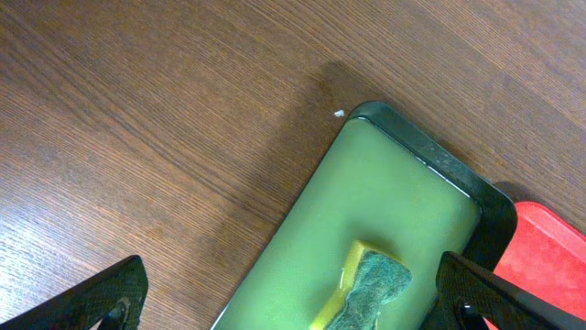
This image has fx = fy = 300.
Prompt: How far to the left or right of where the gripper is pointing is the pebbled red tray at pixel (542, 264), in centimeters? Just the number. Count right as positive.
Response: 26.7

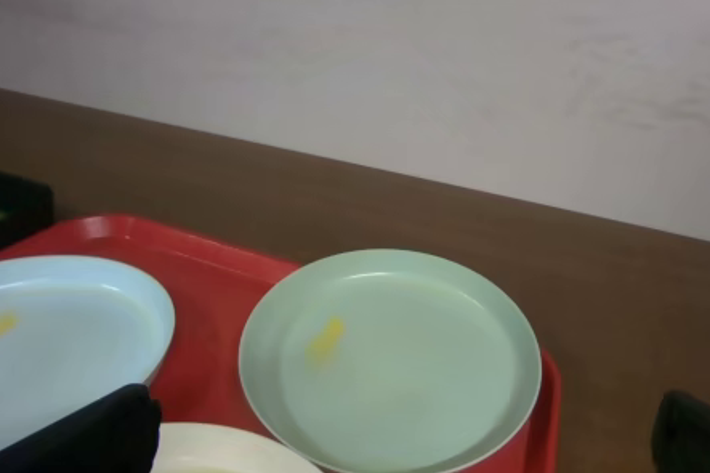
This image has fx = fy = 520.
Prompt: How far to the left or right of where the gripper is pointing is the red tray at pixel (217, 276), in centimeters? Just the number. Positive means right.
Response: -14.9

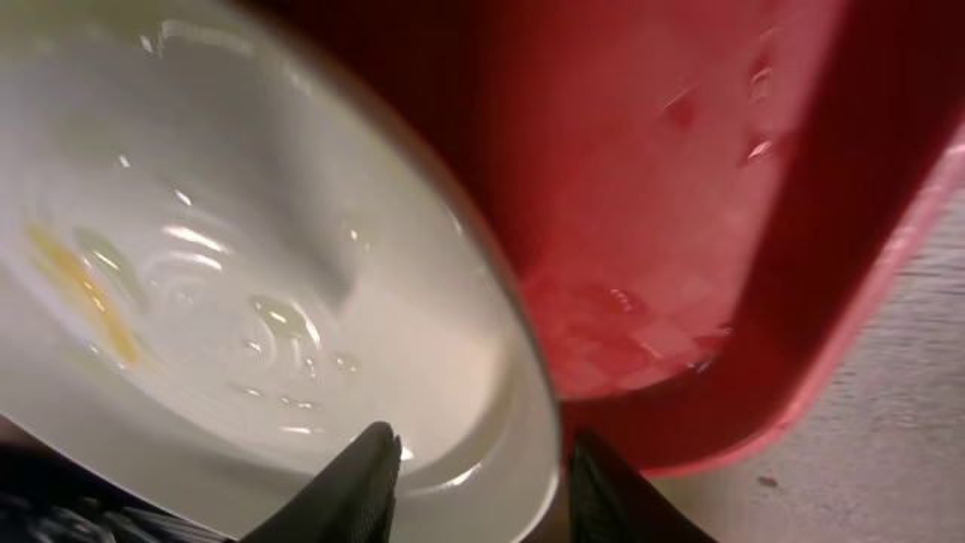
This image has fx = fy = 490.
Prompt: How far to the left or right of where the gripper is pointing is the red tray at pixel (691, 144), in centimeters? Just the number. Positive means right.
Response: 3.6

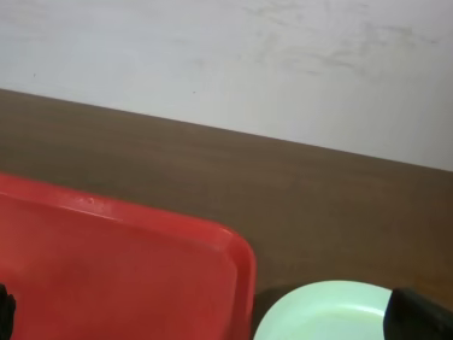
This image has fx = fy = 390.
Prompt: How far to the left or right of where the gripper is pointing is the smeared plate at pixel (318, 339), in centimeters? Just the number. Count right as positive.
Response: 8.6

